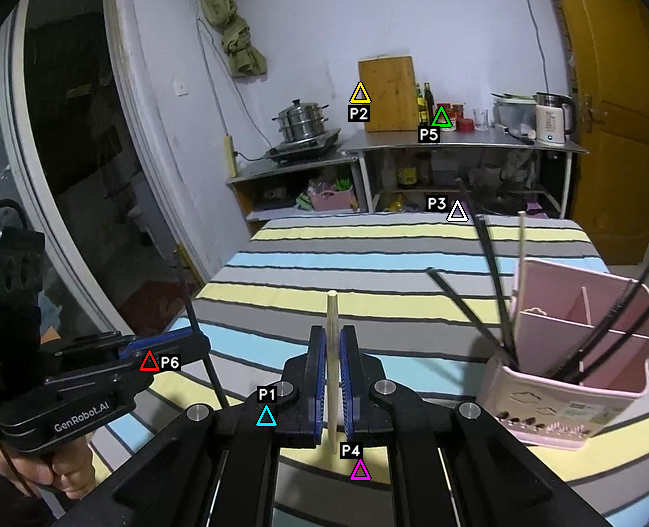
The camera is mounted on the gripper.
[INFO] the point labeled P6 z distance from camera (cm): 11.8
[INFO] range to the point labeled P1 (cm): 6.5
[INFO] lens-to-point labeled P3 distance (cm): 129.3
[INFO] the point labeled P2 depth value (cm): 132.8
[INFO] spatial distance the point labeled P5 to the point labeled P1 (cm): 155.4
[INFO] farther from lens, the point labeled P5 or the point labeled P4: point labeled P5
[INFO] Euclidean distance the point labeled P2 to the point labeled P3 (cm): 85.5
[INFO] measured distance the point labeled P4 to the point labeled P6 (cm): 20.7
